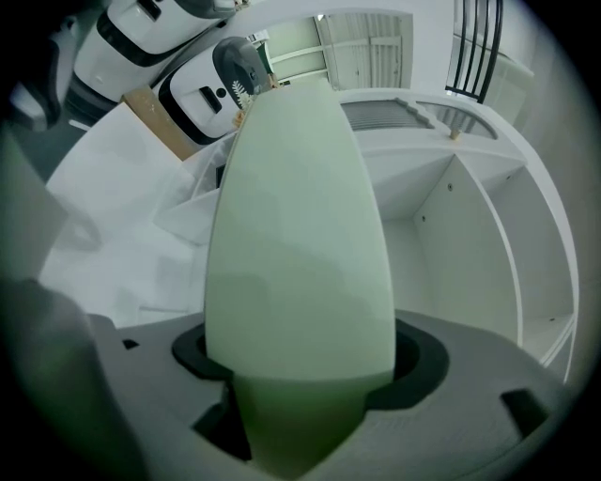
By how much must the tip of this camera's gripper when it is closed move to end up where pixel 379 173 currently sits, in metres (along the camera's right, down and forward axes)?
(0.149, -0.168, 0.119)

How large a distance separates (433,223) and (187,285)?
0.831 meters

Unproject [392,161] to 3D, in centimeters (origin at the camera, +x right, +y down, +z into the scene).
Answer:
(15.4, -12.7, 19.8)

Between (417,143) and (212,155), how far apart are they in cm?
51.6

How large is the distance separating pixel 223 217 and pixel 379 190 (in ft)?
0.968

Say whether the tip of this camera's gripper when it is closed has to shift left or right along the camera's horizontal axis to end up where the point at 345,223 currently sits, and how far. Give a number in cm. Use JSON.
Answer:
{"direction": "right", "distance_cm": 3.0}

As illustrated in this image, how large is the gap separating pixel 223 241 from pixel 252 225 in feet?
0.057

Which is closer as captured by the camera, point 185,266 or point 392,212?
point 392,212

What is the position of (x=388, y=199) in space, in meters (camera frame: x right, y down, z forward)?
(0.201, -0.086, 0.294)

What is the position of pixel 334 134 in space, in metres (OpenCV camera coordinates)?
(0.027, -0.082, 0.098)

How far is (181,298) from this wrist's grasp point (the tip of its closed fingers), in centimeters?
58.7

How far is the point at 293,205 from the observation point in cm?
7.7

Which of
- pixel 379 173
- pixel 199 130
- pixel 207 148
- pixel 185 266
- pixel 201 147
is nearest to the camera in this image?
pixel 379 173

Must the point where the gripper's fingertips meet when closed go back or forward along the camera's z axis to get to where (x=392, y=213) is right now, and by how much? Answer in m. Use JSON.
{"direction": "forward", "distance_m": 0.240}

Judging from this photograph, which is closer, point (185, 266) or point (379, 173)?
point (379, 173)

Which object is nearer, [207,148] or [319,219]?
[319,219]

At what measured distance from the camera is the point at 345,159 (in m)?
0.090

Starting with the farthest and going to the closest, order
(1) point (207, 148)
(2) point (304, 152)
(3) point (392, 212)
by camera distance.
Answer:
(1) point (207, 148) → (3) point (392, 212) → (2) point (304, 152)

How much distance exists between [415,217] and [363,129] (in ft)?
0.947

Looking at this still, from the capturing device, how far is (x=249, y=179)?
0.084 meters

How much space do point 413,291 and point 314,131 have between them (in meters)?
0.406

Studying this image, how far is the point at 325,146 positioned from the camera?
0.094m

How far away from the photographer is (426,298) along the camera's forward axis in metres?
0.275

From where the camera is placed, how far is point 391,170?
0.216 metres

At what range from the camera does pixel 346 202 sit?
77mm

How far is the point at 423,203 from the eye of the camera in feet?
0.970

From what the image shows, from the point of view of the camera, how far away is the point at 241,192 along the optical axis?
81 mm
